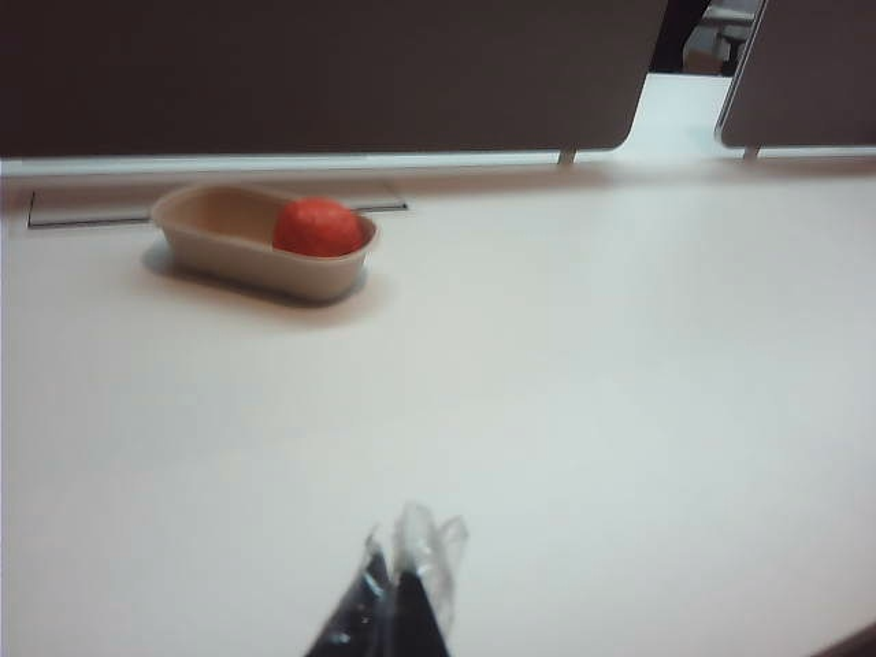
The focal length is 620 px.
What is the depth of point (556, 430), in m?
0.41
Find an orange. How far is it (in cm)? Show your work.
Pixel: (318, 227)
Edge pixels: (274, 227), (363, 227)
Span in pixels = 363 - 274 = 89 px
Real span ~ 7.2 cm
Depth = focal length * real span / span in pixels = 620 * 7.2 / 89 = 50.2 cm
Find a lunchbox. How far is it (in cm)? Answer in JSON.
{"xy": [205, 236], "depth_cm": 49.1}
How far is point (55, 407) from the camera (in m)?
0.38
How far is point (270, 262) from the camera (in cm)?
48.7
